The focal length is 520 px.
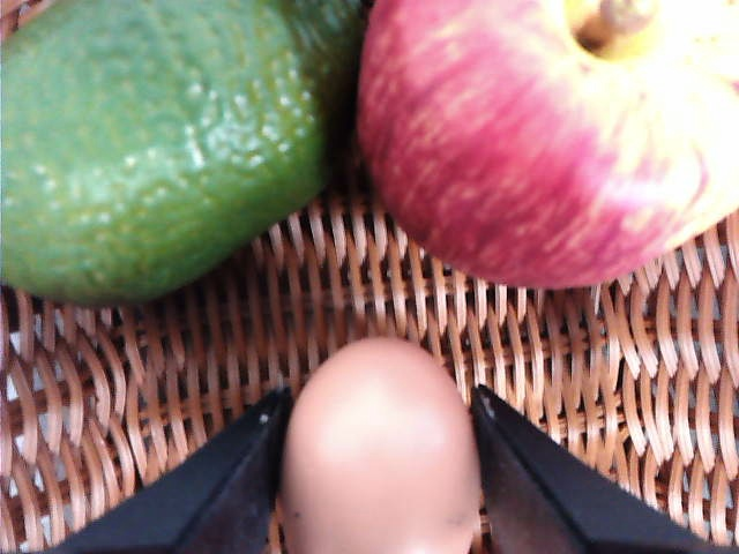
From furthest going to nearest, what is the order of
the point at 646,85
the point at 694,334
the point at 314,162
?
the point at 694,334
the point at 314,162
the point at 646,85

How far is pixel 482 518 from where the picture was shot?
0.458 ft

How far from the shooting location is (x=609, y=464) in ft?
0.456

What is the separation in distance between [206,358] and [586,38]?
11.0 cm

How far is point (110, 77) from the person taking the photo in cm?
7.6

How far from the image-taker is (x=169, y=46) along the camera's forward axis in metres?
0.077

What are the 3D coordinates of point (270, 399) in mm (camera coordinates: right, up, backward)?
(-25, -27, -116)

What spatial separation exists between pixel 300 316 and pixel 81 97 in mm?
71

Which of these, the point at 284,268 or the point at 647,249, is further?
the point at 284,268

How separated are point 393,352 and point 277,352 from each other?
39 millimetres

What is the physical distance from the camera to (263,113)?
0.085 meters

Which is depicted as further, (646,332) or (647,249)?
(646,332)

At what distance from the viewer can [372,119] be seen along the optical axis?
81 millimetres

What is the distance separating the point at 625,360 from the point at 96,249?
0.122m

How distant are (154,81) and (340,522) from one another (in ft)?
0.266

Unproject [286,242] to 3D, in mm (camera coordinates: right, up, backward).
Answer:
(-25, 8, -133)

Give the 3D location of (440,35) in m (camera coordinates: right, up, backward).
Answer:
(0.007, 0.030, -0.066)

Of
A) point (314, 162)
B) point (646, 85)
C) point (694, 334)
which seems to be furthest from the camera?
point (694, 334)

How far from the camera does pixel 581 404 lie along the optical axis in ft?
0.459

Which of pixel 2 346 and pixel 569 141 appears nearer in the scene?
pixel 569 141

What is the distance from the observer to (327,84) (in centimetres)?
9.1

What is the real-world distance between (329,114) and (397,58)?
0.026 meters

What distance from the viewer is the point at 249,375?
0.133 meters
